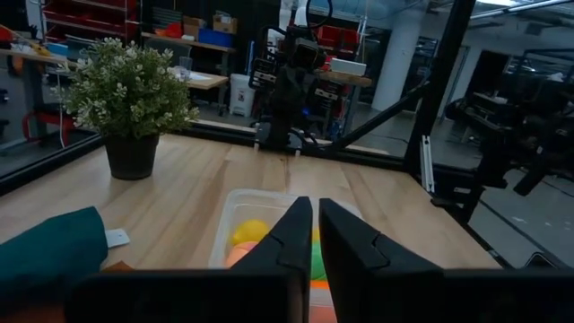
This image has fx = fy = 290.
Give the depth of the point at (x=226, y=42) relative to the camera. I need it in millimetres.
4277 millimetres

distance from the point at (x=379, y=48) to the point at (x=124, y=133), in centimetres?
504.2 centimetres

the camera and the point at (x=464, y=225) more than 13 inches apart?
yes

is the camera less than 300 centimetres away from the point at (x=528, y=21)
no

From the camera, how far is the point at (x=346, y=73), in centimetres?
251.0 centimetres

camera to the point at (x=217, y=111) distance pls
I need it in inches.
175.5 inches

